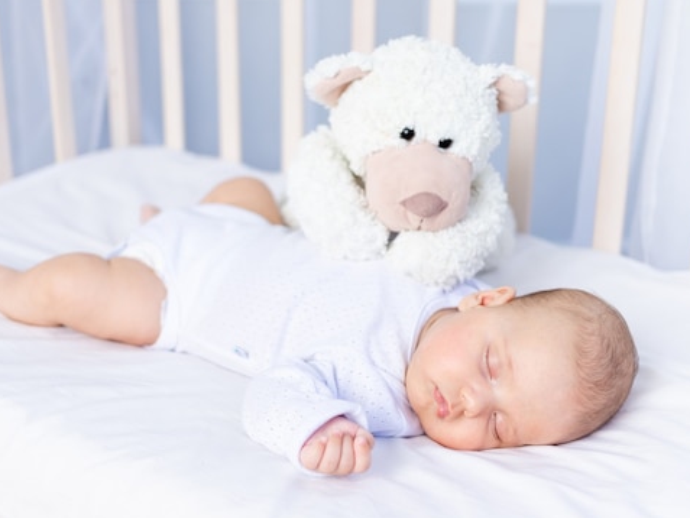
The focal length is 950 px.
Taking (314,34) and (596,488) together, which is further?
(314,34)

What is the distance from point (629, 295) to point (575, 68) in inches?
23.6

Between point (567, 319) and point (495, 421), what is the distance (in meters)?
0.11

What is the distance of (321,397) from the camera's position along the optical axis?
0.80 meters

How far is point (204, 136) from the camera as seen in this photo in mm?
1934

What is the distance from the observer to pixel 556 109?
63.9 inches

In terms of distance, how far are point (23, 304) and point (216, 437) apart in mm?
372

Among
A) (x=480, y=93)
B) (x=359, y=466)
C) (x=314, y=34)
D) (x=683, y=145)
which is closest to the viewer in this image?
(x=359, y=466)

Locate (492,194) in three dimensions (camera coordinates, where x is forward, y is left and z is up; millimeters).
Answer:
(1049, -162, 71)

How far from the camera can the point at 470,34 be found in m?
1.62

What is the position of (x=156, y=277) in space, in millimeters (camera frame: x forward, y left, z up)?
(1087, 216, -21)

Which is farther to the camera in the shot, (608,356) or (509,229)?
(509,229)

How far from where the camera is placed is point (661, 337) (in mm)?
1027

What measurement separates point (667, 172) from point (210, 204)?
0.59 m

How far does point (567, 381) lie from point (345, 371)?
8.0 inches

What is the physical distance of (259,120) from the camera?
188cm

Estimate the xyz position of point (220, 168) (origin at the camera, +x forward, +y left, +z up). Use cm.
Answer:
(150, 20, 14)

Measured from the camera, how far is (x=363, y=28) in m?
1.36

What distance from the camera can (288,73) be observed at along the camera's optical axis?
56.9 inches

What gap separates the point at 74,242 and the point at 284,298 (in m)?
0.42

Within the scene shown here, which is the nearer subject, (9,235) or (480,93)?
(480,93)

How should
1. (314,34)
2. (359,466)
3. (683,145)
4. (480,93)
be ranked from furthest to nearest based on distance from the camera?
1. (314,34)
2. (683,145)
3. (480,93)
4. (359,466)

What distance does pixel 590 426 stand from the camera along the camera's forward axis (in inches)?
33.2
